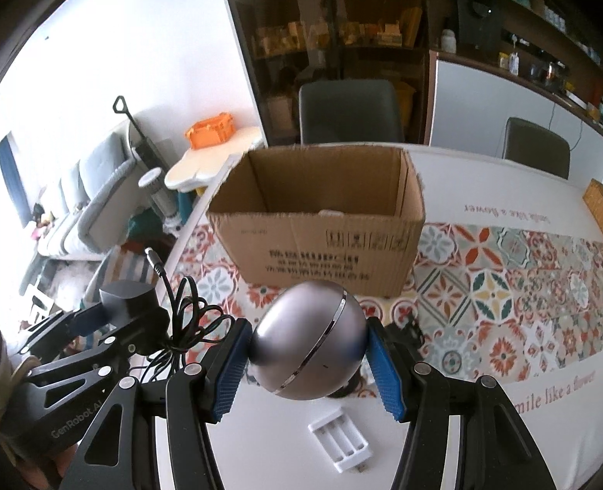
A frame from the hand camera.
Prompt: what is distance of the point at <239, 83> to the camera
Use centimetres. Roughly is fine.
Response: 124 centimetres

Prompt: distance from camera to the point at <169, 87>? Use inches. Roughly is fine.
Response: 49 inches

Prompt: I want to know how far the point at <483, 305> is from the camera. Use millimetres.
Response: 271 millimetres

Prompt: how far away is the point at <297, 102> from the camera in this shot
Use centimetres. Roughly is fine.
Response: 109 centimetres

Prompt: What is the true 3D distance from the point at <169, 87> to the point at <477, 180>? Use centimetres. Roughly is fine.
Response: 186 centimetres

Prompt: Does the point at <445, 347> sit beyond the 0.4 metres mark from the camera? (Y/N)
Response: N

